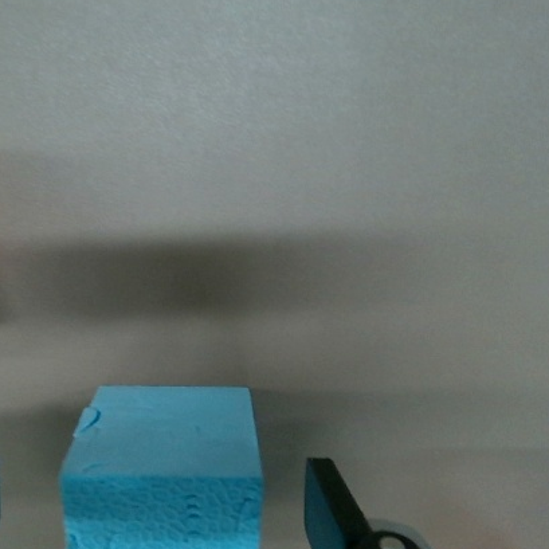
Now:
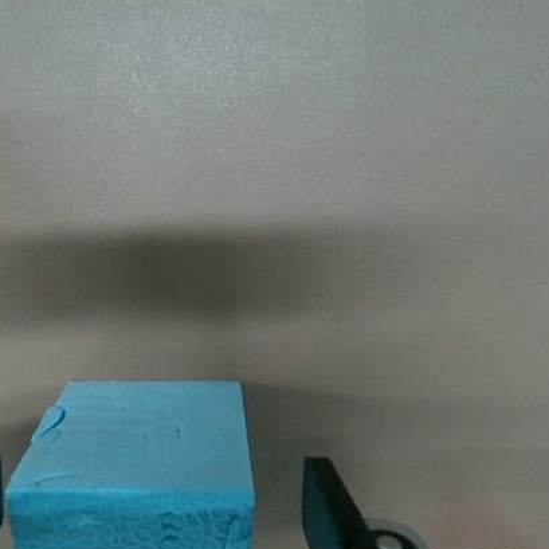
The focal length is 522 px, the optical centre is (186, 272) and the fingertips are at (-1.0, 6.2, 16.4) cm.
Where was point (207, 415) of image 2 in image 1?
[221, 416]
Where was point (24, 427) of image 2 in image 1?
[59, 425]
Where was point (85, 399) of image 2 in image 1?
[115, 401]
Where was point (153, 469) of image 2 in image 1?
[178, 459]
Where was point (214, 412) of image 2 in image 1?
[227, 413]
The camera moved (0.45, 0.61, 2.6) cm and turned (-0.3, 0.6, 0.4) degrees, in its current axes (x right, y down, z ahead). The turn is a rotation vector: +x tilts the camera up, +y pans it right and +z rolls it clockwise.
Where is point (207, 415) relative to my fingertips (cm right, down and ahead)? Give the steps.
Match in image 1: (221, 416)
Lens distortion: small
Corrected for the turn = (221, 416) rotated by (0.3, -0.6, -0.4) degrees = (216, 413)
Shift in x = 216 - 207 = 9 px, too small to triangulate
Estimated depth: about 15.7 cm
Right of the camera = (x - centre x) * depth / focal length = (207 - 186) * 15.7 / 522 = 0.6 cm
Down from the camera = (y - centre y) * depth / focal length = (415 - 272) * 15.7 / 522 = 4.3 cm
Offset = (right, down, depth) - fingertips = (0.6, 4.3, 15.7) - (-1.0, 6.2, 16.4) = (1.6, -1.9, -0.7) cm
Between the fingers? no
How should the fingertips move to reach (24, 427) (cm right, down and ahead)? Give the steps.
Match in image 1: (59, 425)
Lens distortion: small
Corrected for the turn = (59, 425) rotated by (0.3, -0.6, -0.4) degrees = (54, 423)
Shift in x = 54 - 24 = 30 px
Pixels from centre = 54 - 186 = -132 px
Depth = (focal length * move right - pixels from centre * move ahead) / shift = (522 * 0.45 - (-132) * 2.6) / 30 = (234.9 - (-343.2)) / 30 = 578.1 / 30 = 19.3 cm
Right of the camera = (x - centre x) * depth / focal length = (24 - 186) * 19.3 / 522 = -6.0 cm
Down from the camera = (y - centre y) * depth / focal length = (427 - 272) * 19.3 / 522 = 5.7 cm
Offset = (right, down, depth) - fingertips = (-6.0, 5.7, 19.3) - (-1.0, 6.2, 16.4) = (-5.0, -0.5, 2.9) cm
Between the fingers? no
